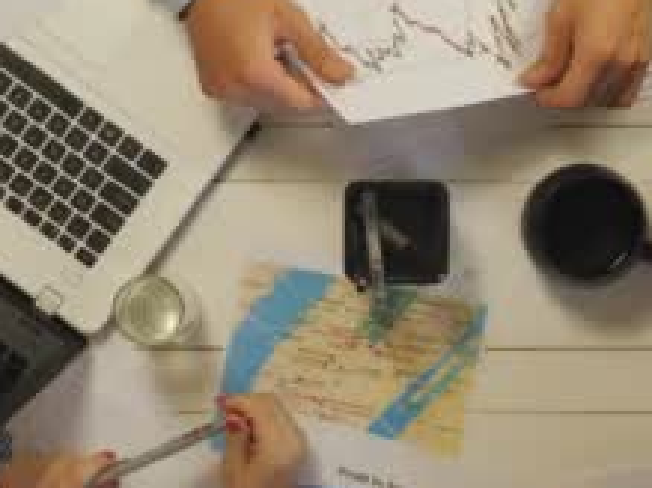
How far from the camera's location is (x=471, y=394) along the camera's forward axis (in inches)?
40.1

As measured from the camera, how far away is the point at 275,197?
1.03 m

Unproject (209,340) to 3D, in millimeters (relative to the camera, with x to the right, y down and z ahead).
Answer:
(-96, 82, 1035)

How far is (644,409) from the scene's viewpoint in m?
1.01

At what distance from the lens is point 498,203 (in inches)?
40.2

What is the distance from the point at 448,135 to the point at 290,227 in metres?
0.15

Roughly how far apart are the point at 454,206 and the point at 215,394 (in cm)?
25

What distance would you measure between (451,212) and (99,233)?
0.29 meters

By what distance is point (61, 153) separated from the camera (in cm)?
103

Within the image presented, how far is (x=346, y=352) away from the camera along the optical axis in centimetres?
102

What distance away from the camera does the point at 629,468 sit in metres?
1.01

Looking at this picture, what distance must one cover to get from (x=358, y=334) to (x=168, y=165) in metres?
0.21

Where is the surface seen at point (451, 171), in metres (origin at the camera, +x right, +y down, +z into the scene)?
(0.11, -0.06, 1.02)

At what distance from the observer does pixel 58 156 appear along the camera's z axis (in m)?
1.03

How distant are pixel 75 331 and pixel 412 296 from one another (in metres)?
0.28

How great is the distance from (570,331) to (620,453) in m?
0.11

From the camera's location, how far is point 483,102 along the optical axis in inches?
39.6

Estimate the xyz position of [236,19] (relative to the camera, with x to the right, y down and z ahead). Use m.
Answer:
(-0.07, -0.18, 0.97)
